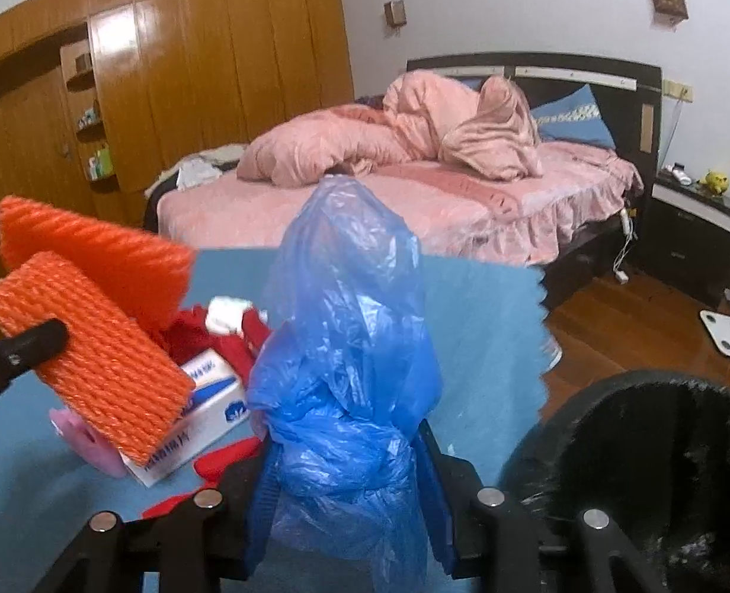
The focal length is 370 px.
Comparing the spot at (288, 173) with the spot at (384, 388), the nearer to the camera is the spot at (384, 388).
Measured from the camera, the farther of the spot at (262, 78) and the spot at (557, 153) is the spot at (262, 78).
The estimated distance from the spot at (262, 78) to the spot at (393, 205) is 2.78 m.
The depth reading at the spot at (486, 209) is 0.81 m.
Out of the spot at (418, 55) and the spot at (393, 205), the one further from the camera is the spot at (418, 55).
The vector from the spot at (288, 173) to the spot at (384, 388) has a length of 1.01 m.
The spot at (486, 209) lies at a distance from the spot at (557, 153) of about 0.91 m.
